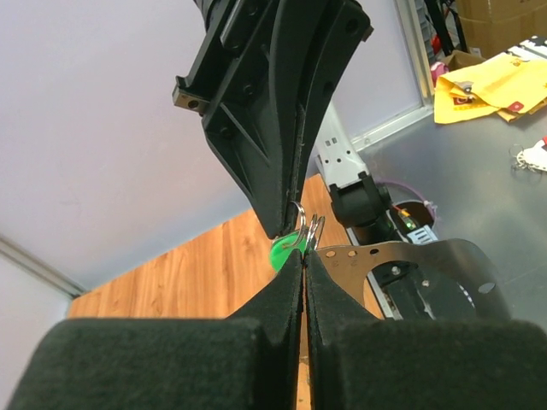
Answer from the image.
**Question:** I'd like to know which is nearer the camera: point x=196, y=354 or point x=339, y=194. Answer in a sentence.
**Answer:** In the comparison between point x=196, y=354 and point x=339, y=194, the closer to the camera is point x=196, y=354.

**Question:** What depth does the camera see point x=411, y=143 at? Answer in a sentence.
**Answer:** Point x=411, y=143 has a depth from the camera of 76.7 cm.

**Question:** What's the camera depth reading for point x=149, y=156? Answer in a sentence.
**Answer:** The estimated depth of point x=149, y=156 from the camera is 82.9 cm.

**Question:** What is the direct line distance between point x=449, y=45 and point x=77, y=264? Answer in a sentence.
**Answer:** Taking depth into account, point x=449, y=45 and point x=77, y=264 are 218.6 cm apart.

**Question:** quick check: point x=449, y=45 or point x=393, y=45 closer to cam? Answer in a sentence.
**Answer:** In the depth comparison of point x=449, y=45 and point x=393, y=45, the closer one is point x=393, y=45.

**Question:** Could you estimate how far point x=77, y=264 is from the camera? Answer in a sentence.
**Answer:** The distance between the lens and point x=77, y=264 is 98.1 cm.

